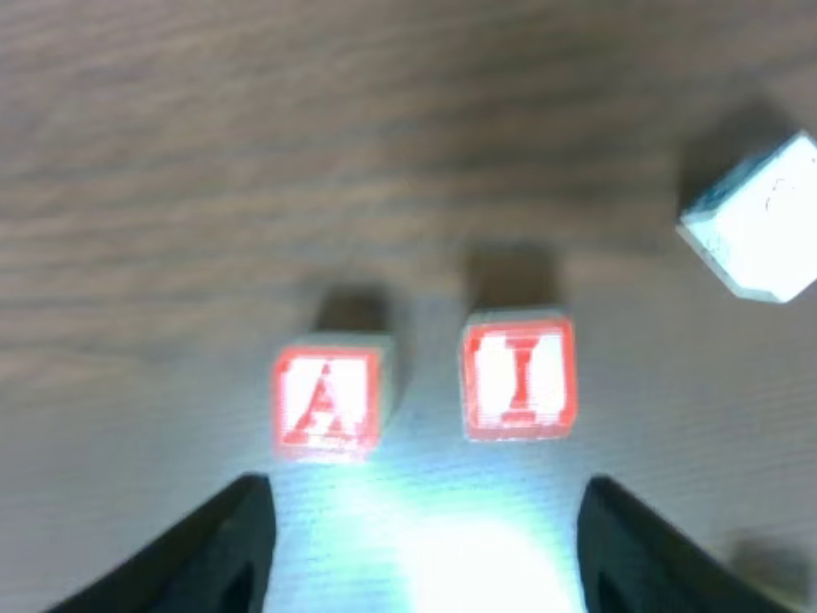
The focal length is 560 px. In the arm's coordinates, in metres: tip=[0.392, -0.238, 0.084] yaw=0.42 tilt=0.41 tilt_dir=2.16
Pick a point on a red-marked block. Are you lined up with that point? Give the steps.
Red-marked block: pixel (521, 406)
Where the gripper would land: (438, 391)
Gap right in the image ≈ 0.024 m
Gap up in the image ≈ 0.002 m
Image right, in the arm's axes = (cos(yaw), sin(yaw)) = (cos(0.42), sin(0.42)) = (0.913, 0.408)
Image up, in the arm's axes = (-sin(yaw), cos(yaw)) = (-0.408, 0.913)
Move = gap right × image right + gap up × image up = 0.024 × (0.913, 0.408) + 0.002 × (-0.408, 0.913) = (0.021, 0.012) m
Goal = tip + move = (0.392, -0.238) + (0.021, 0.012) = (0.413, -0.226) m
Length of the move = √(0.021² + 0.012²) = 0.024 m
Lined up (within 0.02 m)? 0.024 ≥ 0.02, so no
